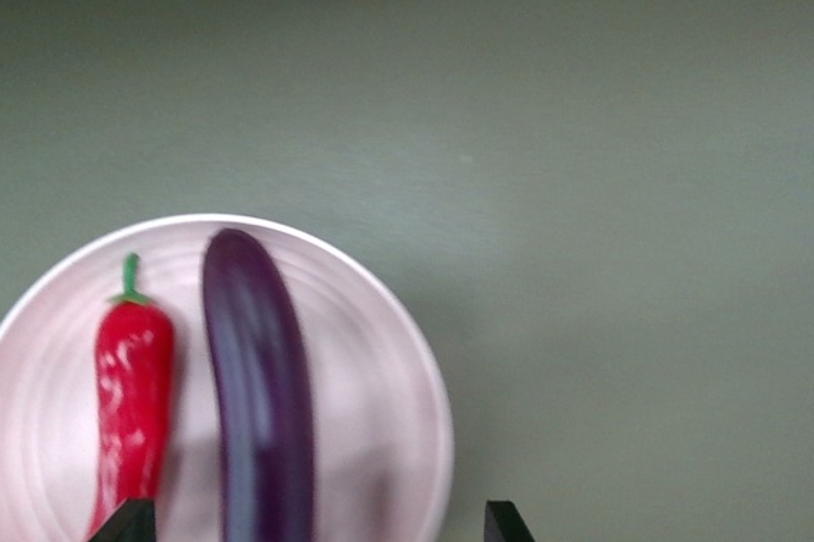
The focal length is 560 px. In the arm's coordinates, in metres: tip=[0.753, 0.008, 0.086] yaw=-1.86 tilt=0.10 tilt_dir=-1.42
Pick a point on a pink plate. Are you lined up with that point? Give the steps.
Pink plate: at (381, 423)
Spot straight below the gripper: (319, 453)
Error right in the image ≈ 0.029 m
Error up in the image ≈ 0.002 m
Image right, in the arm's axes = (cos(yaw), sin(yaw)) = (cos(-1.86), sin(-1.86)) = (-0.285, -0.958)
Image up, in the arm's axes = (-sin(yaw), cos(yaw)) = (0.958, -0.285)
Move = error right × image right + error up × image up = 0.029 × (-0.285, -0.958) + 0.002 × (0.958, -0.285) = (-0.006, -0.028) m
New position = tip + move = (0.753, 0.008) + (-0.006, -0.028) = (0.747, -0.020) m
Distance to move = √((-0.006)² + (-0.028)²) = 0.029 m
Lined up (within 0.02 m)? 0.029 ≥ 0.02, so no
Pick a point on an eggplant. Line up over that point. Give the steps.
Eggplant: at (264, 423)
Spot straight below the gripper: (319, 453)
Error right in the image ≈ -0.019 m
Error up in the image ≈ 0.016 m
Image right, in the arm's axes = (cos(yaw), sin(yaw)) = (cos(-1.86), sin(-1.86)) = (-0.285, -0.958)
Image up, in the arm's axes = (-sin(yaw), cos(yaw)) = (0.958, -0.285)
Move = error right × image right + error up × image up = -0.019 × (-0.285, -0.958) + 0.016 × (0.958, -0.285) = (0.021, 0.014) m
New position = tip + move = (0.753, 0.008) + (0.021, 0.014) = (0.774, 0.022) m
Distance to move = √(0.021² + 0.014²) = 0.025 m
Lined up to begin with (within 0.02 m)? 0.025 ≥ 0.02, so no
